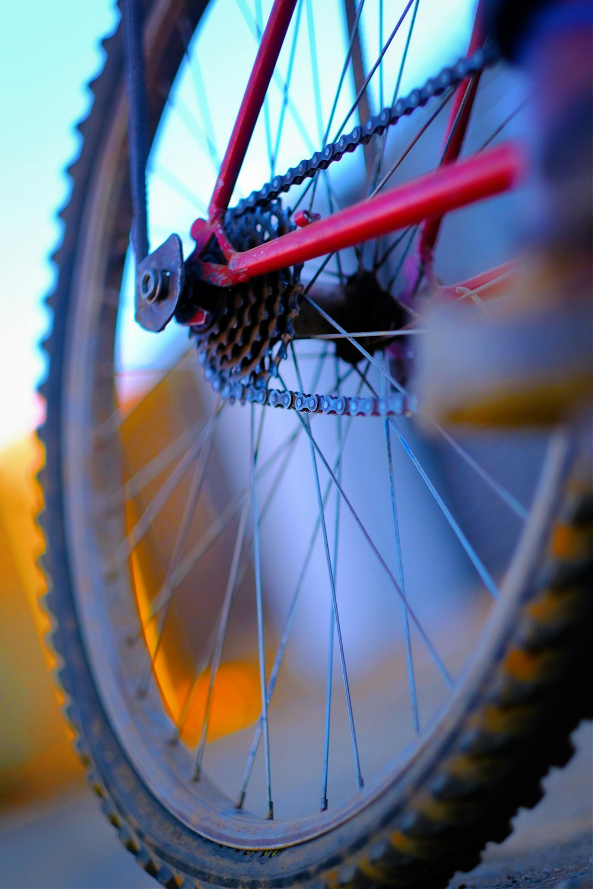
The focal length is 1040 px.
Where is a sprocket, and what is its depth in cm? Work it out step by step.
Position in the image: (252, 307)
Edges: (238, 380), (274, 201)
Apparent span = sqrt((274 - 238)**2 + (380 - 201)**2) = 183 px
Physical span ~ 12.0 cm
Distance from the camera = focal length * physical span / apparent span = 1040 * 12.0 / 183 = 68.2 cm
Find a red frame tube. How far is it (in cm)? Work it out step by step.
Position in the image: (378, 215)
Edges: (207, 279), (519, 162)
Apparent span = sqrt((519 - 207)**2 + (279 - 162)**2) = 333 px
Physical span ~ 16.0 cm
Distance from the camera = focal length * physical span / apparent span = 1040 * 16.0 / 333 = 50.0 cm
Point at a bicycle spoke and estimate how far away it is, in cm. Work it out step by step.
Position in the image: (332, 632)
Edges: (326, 806), (338, 421)
Apparent span = sqrt((338 - 326)**2 + (806 - 421)**2) = 385 px
Physical span ~ 23.9 cm
Distance from the camera = focal length * physical span / apparent span = 1040 * 23.9 / 385 = 64.6 cm
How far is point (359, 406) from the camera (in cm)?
59.5
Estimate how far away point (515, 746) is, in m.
0.465
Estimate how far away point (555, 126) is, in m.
0.366
